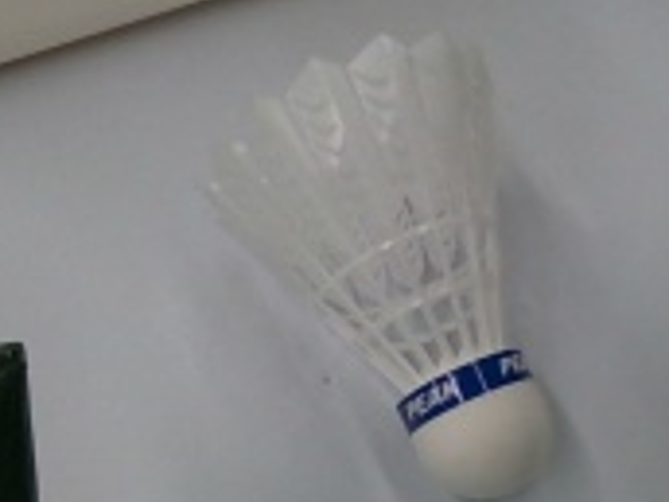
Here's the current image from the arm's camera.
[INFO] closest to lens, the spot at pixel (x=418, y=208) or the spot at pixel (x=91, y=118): the spot at pixel (x=418, y=208)
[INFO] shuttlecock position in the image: (x=402, y=278)
